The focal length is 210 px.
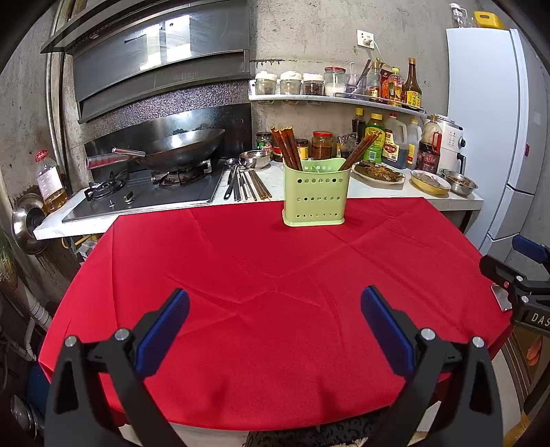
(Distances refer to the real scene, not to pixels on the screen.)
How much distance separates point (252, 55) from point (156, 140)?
0.539m

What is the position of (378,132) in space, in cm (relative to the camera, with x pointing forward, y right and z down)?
(80.2, 47.0, -44.6)

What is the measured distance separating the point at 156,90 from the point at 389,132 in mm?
1051

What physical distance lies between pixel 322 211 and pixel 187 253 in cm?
29.9

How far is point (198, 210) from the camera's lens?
53.4 cm

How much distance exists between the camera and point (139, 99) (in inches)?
26.82

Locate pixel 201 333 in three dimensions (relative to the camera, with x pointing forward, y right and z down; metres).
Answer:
(0.261, -0.103, 0.143)

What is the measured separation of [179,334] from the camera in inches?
10.08

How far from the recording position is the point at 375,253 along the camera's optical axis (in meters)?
0.386

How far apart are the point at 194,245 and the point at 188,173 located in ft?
1.275

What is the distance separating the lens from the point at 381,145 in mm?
834

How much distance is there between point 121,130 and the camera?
0.744 metres

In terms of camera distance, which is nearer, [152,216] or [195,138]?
[152,216]

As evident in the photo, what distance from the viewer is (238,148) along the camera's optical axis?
88.4 cm

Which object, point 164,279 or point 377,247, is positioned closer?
point 164,279

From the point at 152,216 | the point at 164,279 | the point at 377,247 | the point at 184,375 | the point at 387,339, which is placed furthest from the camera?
the point at 152,216

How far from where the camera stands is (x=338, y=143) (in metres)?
0.846

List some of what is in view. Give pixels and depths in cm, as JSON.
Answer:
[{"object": "red cloth", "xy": [275, 275], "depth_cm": 35.1}, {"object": "counter", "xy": [371, 189], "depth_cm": 63.6}, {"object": "stove", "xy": [148, 189], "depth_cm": 67.2}]
